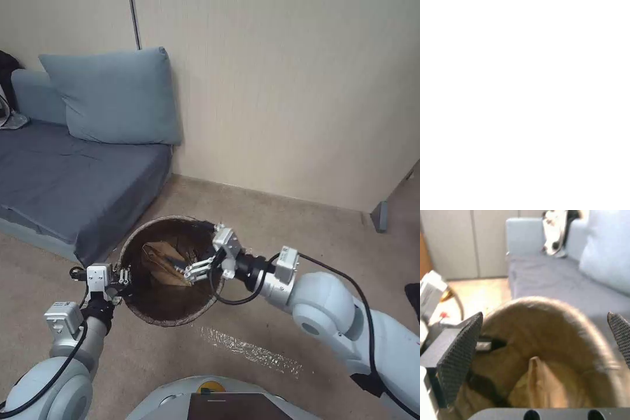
Query: The surface at (x=436, y=254) is how far from the surface at (x=513, y=259)?
[A] 2.27 m [B] 1.04 m [C] 10.81 m [D] 4.95 m
Result: B
Query: Which is closer: the surface at (x=436, y=254), the surface at (x=513, y=259)?
[A] the surface at (x=436, y=254) [B] the surface at (x=513, y=259)
Result: B
Query: distance camera the surface at (x=495, y=236)
[A] 1.79 m [B] 0.93 m [C] 0.49 m [D] 3.41 m
Result: A
Query: What distance is there between the surface at (x=595, y=321) and the surface at (x=495, y=236)?
[A] 1.54 m [B] 0.83 m
Result: A
Query: So how much further back is the surface at (x=476, y=284) than the surface at (x=595, y=321), then?
[A] 0.83 m [B] 1.19 m
Result: B
Query: How far does the surface at (x=611, y=268) lie from the point of view of this shot?
[A] 1.47 m [B] 0.81 m [C] 2.67 m
Result: B
